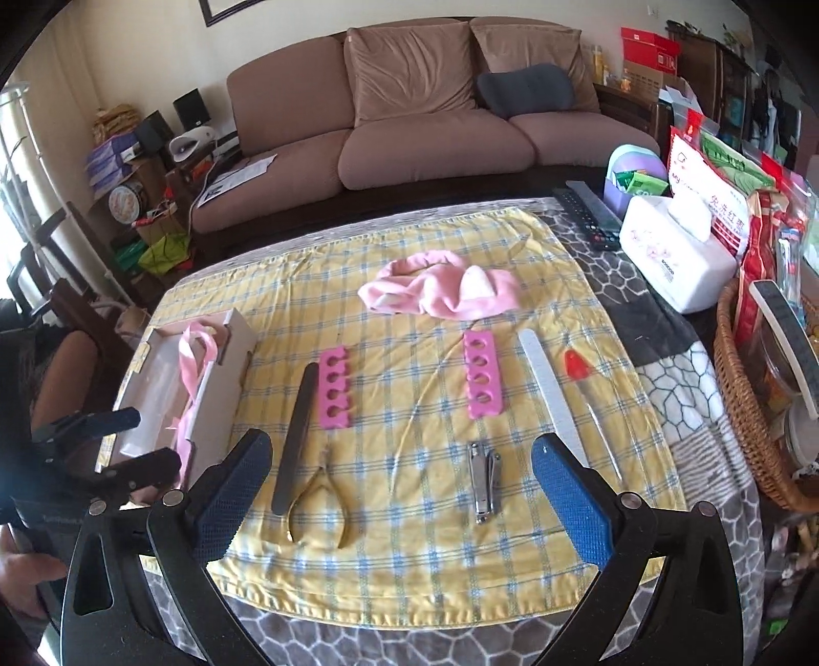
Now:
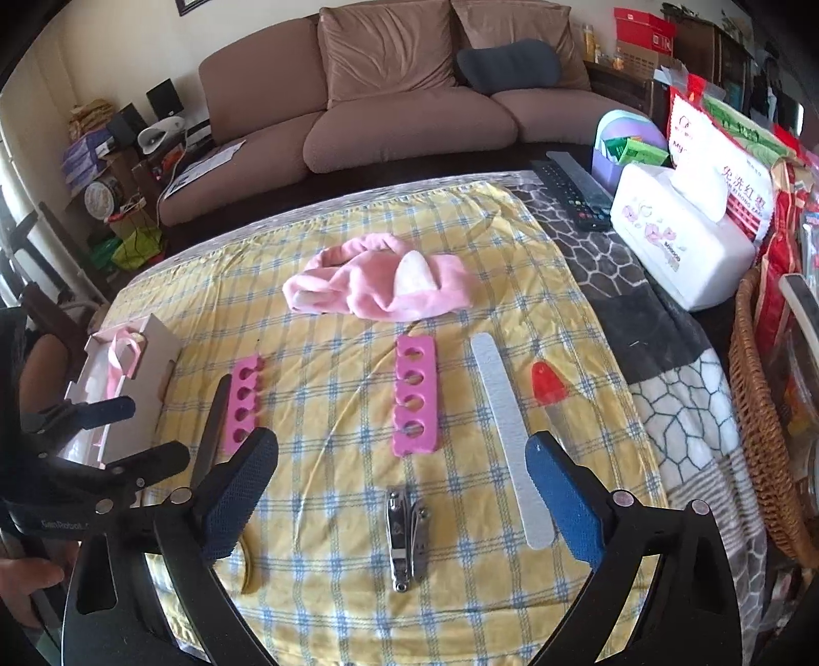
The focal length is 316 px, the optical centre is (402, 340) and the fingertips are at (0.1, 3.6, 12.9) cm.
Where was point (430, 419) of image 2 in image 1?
[496, 390]
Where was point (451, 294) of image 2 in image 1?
[505, 299]
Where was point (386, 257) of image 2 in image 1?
[452, 270]
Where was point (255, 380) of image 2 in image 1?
[344, 367]
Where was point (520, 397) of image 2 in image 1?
[557, 375]
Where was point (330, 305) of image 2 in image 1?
[403, 307]
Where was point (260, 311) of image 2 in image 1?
[335, 311]
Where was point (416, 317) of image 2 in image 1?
[477, 317]
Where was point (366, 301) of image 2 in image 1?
[439, 303]
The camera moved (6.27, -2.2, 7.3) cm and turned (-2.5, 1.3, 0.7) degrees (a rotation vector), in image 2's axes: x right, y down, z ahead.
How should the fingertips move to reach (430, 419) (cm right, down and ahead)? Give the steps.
Same point in image 1: (496, 390)
Lens distortion: too large to triangulate
Estimated depth ≈ 22.0 cm
Right of the camera ≈ 2.1 cm
Down from the camera ≈ 5.6 cm
Offset = (right, down, depth) - fingertips = (2.1, 5.6, 22.0) - (0.1, 3.6, 12.9) = (2.0, 2.0, 9.1) cm
Would closing now pinch that exact spot? no
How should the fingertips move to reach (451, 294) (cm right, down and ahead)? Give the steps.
Same point in image 1: (505, 299)
Lens distortion: too large to triangulate
Estimated depth ≈ 25.0 cm
Right of the camera = (x - centre x) × depth / focal length = (451 - 402) × 25.0 / 316 = 3.9 cm
Down from the camera = (y - centre y) × depth / focal length = (294 - 340) × 25.0 / 316 = -3.6 cm
Offset = (right, down, depth) - fingertips = (3.9, -3.6, 25.0) - (0.1, 3.6, 12.9) = (3.8, -7.2, 12.1) cm
Would closing now pinch that exact spot? no
